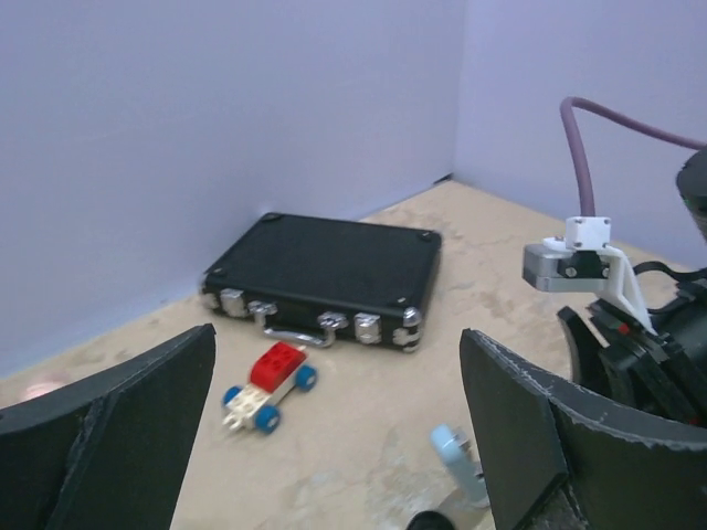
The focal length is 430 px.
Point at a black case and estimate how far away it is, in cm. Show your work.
Pixel: (317, 281)
Endpoints: (207, 269), (430, 294)
Size in the image = sqrt((430 - 207)^2 + (294 - 269)^2) = 224 px
Physical size: about 29.7 cm
Depth = focal length * physical size / size in the image = 430 * 29.7 / 224 = 57.0 cm
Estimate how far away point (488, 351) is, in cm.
12.1
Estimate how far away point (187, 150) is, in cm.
58.9
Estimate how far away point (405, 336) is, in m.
0.503
